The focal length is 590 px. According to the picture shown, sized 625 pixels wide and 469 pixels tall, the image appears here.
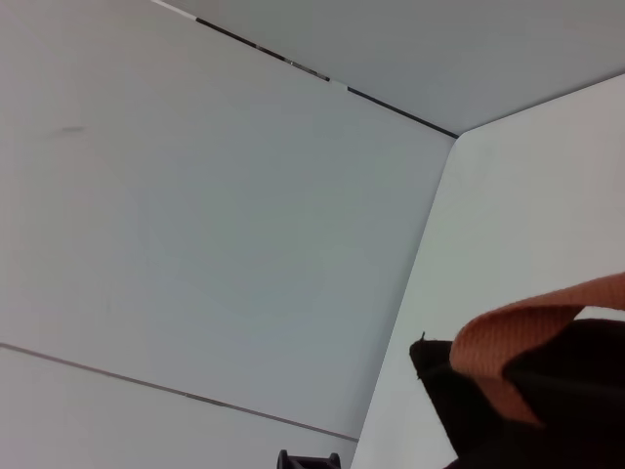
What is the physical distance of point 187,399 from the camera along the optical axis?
2.182 feet

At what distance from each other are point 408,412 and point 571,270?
0.253 m

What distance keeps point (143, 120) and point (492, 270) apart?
1.321 ft

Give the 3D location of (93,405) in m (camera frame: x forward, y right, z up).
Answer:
(0.636, -0.241, -0.180)

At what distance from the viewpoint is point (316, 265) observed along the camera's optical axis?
71.0cm

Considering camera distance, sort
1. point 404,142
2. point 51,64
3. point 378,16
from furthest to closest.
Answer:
point 404,142 → point 51,64 → point 378,16

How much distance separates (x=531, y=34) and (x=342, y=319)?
1.242ft

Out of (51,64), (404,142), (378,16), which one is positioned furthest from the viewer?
(404,142)

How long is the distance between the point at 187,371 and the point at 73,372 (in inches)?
4.60

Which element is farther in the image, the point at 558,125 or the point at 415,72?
the point at 415,72

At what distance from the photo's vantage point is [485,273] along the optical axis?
1.927ft

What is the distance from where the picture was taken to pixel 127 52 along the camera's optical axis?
0.648 m

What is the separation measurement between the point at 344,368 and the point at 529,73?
0.391 metres

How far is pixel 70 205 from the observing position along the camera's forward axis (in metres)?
0.631

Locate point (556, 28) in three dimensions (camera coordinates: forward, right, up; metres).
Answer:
(0.483, 0.192, 0.167)

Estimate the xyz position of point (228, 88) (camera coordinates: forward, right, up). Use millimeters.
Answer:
(679, -104, 169)

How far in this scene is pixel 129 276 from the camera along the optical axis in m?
0.648

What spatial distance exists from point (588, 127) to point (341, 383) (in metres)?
0.398

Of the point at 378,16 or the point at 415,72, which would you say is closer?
the point at 378,16

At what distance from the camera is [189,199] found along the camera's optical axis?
667 millimetres

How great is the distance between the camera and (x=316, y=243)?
2.329ft

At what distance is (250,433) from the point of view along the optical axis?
2.250ft

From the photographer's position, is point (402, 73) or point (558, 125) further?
point (402, 73)
